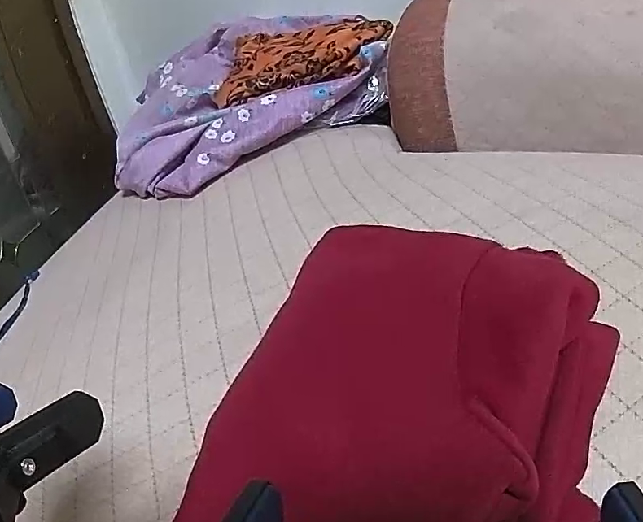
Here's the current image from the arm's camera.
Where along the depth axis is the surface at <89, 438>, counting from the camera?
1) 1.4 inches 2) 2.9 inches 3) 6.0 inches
3
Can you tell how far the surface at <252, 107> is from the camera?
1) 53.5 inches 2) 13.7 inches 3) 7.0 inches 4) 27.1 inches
4
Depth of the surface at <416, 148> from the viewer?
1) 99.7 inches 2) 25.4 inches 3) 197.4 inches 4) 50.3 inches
2
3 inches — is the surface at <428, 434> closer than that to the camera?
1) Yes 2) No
2
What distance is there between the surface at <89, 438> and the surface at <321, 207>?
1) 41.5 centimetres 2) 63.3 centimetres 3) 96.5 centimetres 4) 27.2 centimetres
1
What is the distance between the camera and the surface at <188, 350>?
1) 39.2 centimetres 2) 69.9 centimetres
1
